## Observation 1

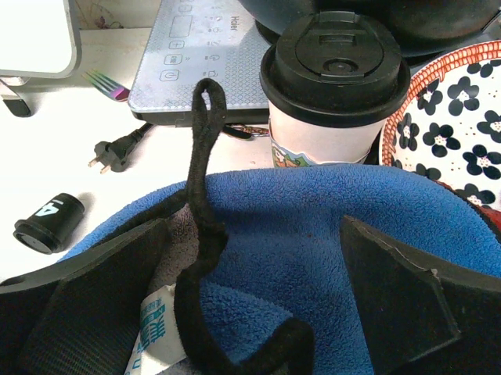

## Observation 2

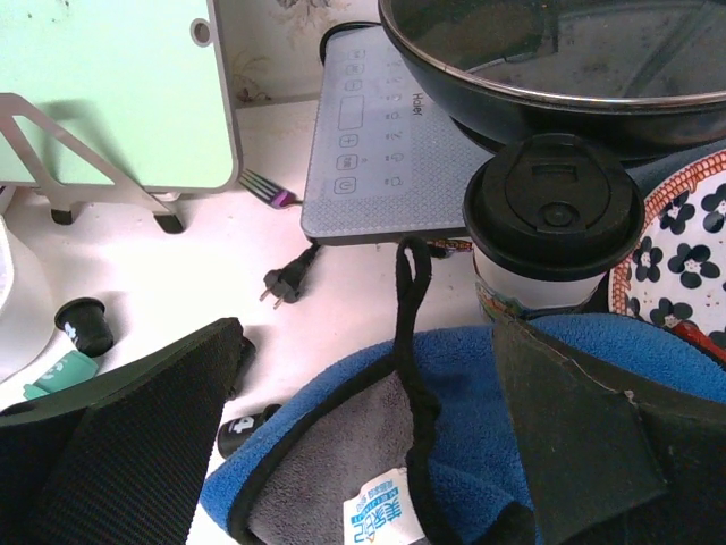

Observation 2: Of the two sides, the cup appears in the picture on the right.
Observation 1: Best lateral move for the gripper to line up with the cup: right.
